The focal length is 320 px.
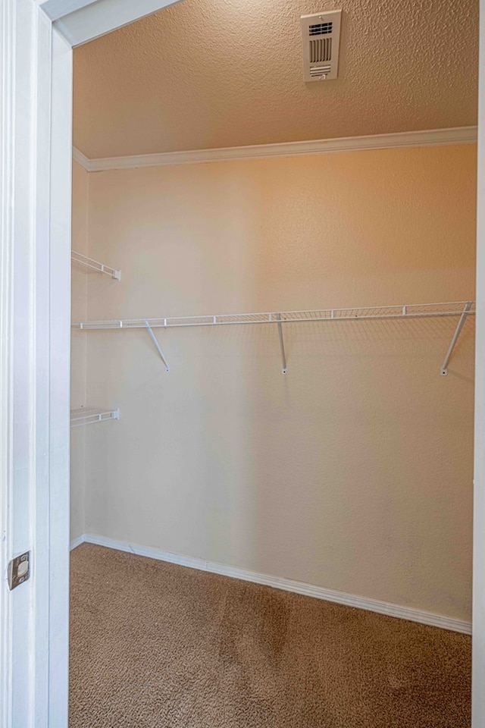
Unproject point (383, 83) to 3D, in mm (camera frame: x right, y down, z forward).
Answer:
(649, -1293, 1479)

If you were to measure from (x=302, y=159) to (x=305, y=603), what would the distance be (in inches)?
102

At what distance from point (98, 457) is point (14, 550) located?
1.90 metres

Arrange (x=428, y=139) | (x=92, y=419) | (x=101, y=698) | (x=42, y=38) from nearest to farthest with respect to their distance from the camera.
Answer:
(x=42, y=38)
(x=101, y=698)
(x=428, y=139)
(x=92, y=419)

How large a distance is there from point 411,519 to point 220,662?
1.19 metres

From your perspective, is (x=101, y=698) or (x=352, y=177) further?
(x=352, y=177)

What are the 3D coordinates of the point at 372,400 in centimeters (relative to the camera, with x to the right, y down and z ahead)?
(74, 21, 183)

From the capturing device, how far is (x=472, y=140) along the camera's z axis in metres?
1.70

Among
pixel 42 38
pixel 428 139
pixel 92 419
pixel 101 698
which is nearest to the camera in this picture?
pixel 42 38

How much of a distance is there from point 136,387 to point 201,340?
593 millimetres

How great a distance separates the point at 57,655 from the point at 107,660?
1082 mm

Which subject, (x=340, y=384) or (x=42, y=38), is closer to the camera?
(x=42, y=38)

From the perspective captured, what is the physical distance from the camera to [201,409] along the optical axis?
2100 millimetres

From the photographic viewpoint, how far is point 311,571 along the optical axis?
1901mm

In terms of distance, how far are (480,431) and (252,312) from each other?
158cm

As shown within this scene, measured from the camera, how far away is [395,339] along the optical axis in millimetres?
1794

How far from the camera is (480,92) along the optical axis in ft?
1.67

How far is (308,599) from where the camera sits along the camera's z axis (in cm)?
186

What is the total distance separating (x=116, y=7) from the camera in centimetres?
68

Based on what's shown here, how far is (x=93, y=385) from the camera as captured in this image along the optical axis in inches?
92.7

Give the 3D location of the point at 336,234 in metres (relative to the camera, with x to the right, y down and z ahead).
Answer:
(0.55, -0.75, 1.87)

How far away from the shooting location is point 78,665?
56.1 inches
